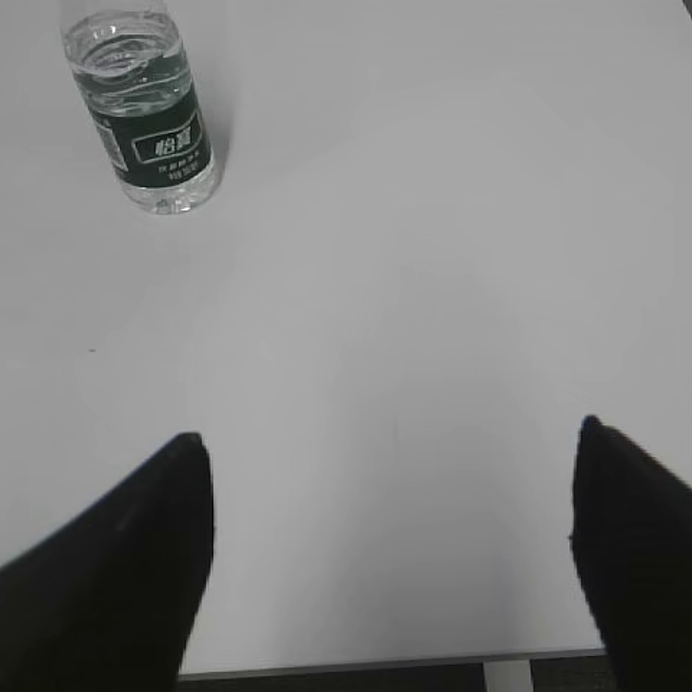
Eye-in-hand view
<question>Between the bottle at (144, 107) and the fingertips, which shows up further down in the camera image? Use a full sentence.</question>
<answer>In the camera image, the fingertips appear further down.</answer>
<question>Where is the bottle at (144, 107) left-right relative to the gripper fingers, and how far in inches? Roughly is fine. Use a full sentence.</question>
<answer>With respect to the gripper tips, the lateral displacement of the bottle at (144, 107) is 5in to the left.</answer>
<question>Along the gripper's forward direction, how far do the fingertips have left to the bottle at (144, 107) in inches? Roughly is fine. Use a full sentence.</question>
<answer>The along-axis distance from the fingertips to the bottle at (144, 107) works out to 12in.</answer>
